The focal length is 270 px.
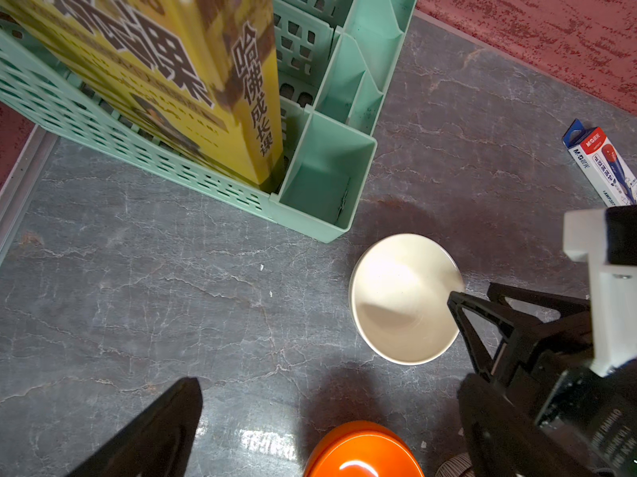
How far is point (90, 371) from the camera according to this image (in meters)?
0.267

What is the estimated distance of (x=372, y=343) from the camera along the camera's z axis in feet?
0.802

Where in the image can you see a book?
(148, 82)

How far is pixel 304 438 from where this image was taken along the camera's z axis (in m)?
0.283

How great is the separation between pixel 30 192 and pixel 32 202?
0.011m

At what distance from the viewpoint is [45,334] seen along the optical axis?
0.266 meters

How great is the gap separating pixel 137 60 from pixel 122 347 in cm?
25.7

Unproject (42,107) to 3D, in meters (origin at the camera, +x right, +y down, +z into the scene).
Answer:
(-0.224, -0.101, 0.226)

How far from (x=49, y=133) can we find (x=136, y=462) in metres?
0.356

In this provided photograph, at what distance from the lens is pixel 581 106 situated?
1.243 ft

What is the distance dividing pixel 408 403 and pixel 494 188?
10.82 inches

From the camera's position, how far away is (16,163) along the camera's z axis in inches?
11.56

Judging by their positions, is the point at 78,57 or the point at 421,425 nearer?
the point at 78,57

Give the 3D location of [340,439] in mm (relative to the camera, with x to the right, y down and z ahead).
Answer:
(20, 160, 229)

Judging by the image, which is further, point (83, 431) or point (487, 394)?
point (83, 431)

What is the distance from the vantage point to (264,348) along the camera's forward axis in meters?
0.289

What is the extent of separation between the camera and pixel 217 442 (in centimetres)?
27.3

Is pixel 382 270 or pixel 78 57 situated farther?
pixel 382 270
